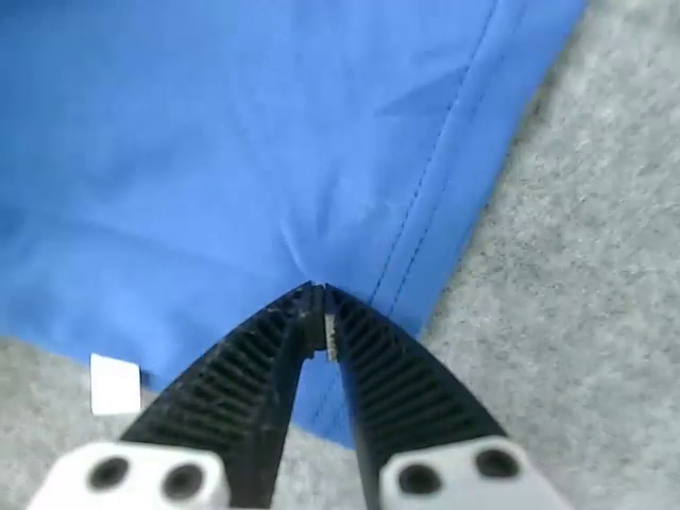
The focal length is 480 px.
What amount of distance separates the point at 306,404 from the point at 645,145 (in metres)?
0.131

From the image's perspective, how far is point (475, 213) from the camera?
0.142 meters

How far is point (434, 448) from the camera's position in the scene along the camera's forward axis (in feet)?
0.258

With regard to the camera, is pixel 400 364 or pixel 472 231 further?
pixel 472 231

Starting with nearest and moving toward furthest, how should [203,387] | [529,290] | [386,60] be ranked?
[203,387]
[386,60]
[529,290]

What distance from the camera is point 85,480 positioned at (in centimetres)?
7.2

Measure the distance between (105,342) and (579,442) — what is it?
170 mm

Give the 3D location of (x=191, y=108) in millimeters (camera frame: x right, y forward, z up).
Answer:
(-40, 136, 39)

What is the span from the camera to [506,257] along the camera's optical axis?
14.8 centimetres

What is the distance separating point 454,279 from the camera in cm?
15.1

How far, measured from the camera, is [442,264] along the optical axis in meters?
0.148

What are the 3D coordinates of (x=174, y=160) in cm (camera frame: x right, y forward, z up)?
(-4.7, 14.1, 2.5)

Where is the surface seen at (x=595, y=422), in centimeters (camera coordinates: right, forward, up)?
(9.3, 17.2, -6.2)

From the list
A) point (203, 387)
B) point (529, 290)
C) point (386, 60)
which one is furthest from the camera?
point (529, 290)

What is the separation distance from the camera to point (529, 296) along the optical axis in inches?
6.03

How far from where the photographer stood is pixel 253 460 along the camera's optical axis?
8.4 cm

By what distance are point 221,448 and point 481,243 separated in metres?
0.098

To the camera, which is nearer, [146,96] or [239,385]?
[239,385]

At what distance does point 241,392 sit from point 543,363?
11.3cm

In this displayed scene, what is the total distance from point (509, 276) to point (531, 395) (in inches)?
1.87

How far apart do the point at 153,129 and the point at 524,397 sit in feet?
0.488

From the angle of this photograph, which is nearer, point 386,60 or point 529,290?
point 386,60

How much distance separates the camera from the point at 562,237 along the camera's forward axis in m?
0.145
